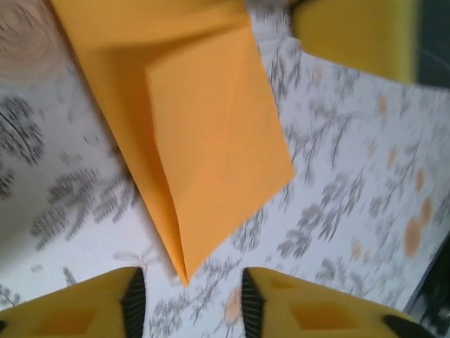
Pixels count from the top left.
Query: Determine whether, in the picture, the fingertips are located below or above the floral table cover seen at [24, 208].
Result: below
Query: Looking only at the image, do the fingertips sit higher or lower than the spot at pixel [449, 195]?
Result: lower
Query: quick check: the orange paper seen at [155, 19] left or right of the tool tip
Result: left
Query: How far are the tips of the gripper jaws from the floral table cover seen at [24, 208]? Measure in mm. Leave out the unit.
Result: 63
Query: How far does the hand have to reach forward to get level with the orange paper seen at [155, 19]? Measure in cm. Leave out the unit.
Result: 8.1
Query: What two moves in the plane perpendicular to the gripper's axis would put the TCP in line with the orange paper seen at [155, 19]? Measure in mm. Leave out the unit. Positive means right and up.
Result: (-15, 63)
